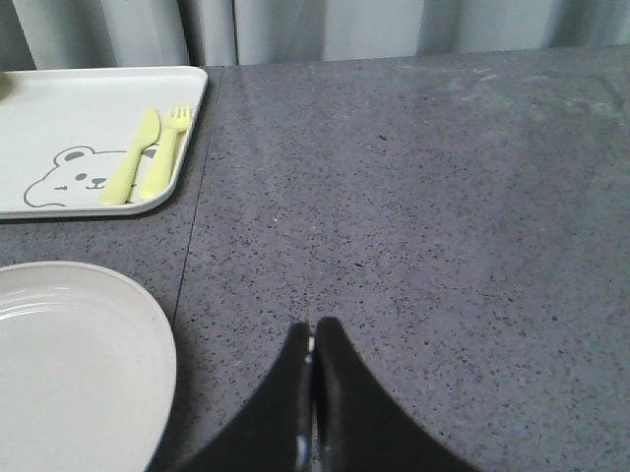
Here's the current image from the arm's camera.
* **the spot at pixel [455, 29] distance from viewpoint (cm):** 64
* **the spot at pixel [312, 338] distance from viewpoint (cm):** 10
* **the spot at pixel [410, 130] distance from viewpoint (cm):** 48
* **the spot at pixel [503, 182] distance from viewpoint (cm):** 41
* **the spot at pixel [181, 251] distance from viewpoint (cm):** 36
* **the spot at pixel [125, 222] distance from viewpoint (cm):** 38
